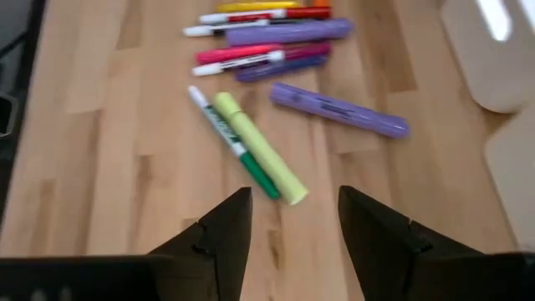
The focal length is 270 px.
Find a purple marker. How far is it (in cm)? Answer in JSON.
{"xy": [339, 109], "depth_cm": 23.0}
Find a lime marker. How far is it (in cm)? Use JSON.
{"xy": [260, 148], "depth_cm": 22.6}
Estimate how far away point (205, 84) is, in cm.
26.9
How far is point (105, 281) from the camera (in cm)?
3.6
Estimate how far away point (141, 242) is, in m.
0.232
